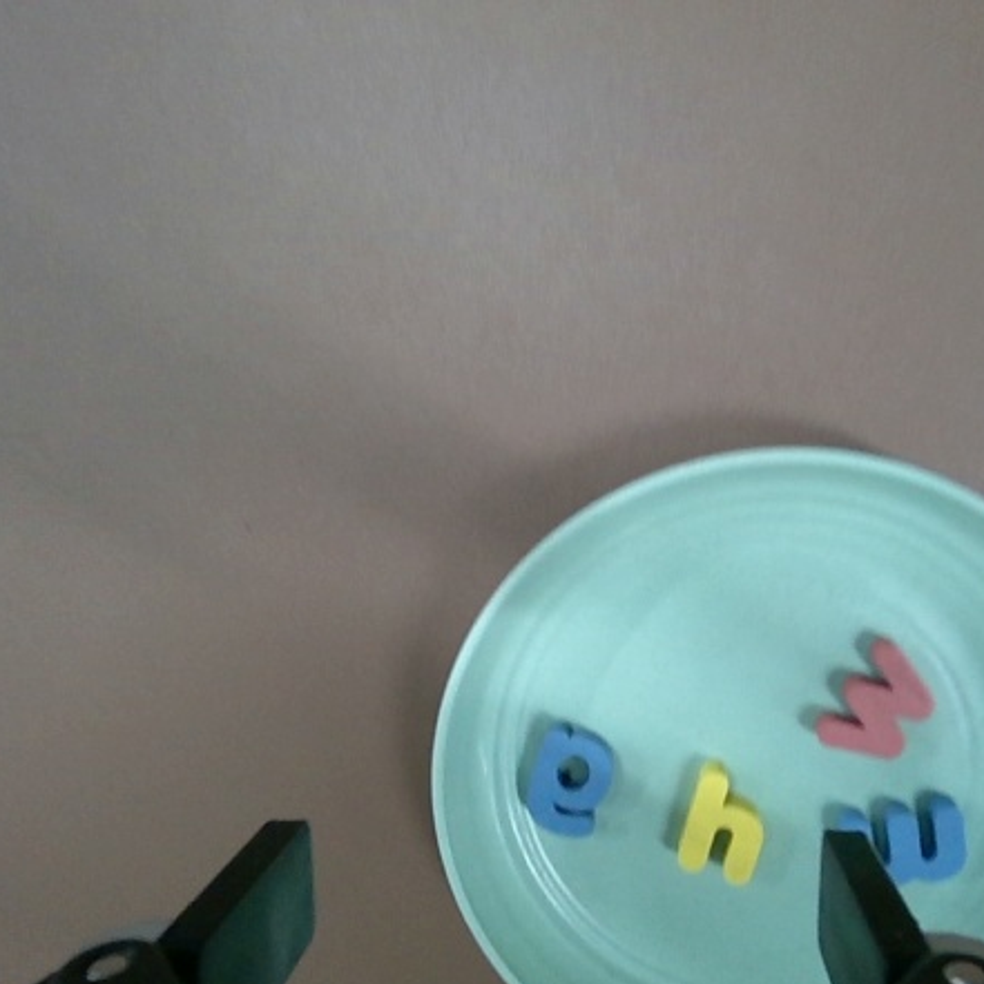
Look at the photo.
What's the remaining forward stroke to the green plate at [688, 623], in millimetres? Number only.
98
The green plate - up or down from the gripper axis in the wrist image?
up
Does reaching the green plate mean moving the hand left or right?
right
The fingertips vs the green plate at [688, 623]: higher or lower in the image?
lower
